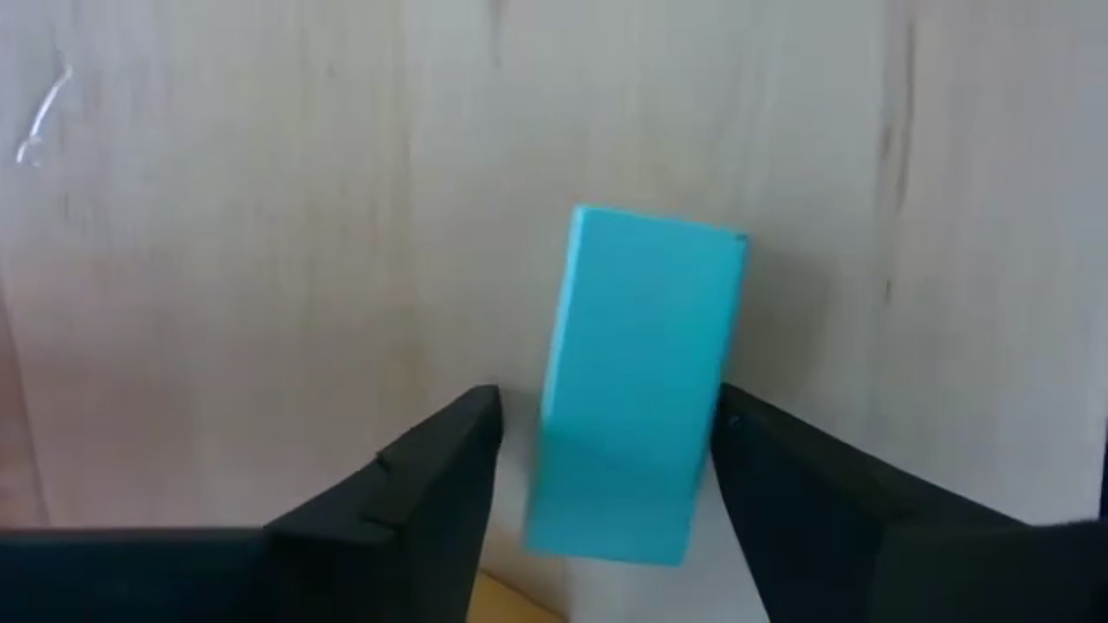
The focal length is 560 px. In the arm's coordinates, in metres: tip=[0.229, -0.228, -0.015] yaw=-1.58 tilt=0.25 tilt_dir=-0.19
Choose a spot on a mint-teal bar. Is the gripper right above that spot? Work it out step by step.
Mint-teal bar: pixel (648, 305)
Going straight down, the gripper lands at: (610, 414)
Gap right in the picture: about 0.004 m
Gap up in the picture: about 0.023 m
Picture right, in the arm's axes = (cos(yaw), sin(yaw)) = (cos(-1.58), sin(-1.58)) = (-0.009, -1.000)
Picture up, in the arm's axes = (-sin(yaw), cos(yaw)) = (1.000, -0.009)
Move = gap right * picture right + gap up * picture up = 0.004 * (-0.009, -1.000) + 0.023 * (1.000, -0.009) = (0.023, -0.004) m
New position = tip + move = (0.229, -0.228) + (0.023, -0.004) = (0.252, -0.232) m
Distance to move = sqrt(0.023^2 + (-0.004)^2) = 0.023 m
Lined up (within 0.02 m)? 0.023 >= 0.02, so no
